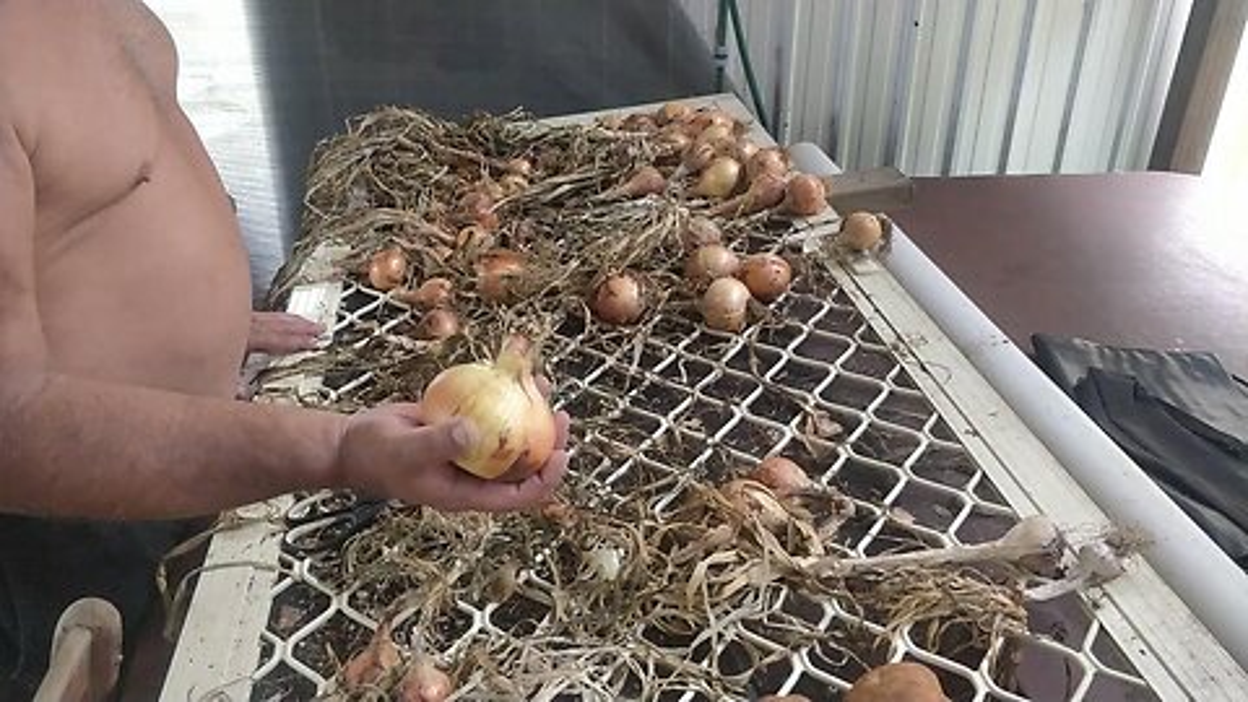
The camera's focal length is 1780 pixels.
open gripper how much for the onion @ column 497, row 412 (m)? 0.09
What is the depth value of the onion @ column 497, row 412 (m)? 1.25
